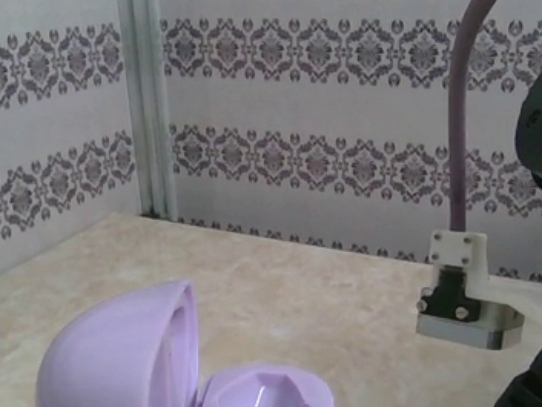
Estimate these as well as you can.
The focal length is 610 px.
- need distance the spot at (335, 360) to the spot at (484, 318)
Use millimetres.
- About 235 millimetres
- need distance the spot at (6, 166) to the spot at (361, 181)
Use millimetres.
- About 401 millimetres
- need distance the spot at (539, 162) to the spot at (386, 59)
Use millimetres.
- About 502 millimetres
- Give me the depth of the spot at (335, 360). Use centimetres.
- About 48.1 centimetres
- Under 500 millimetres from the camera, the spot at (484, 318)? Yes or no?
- Yes
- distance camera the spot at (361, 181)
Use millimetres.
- About 738 millimetres
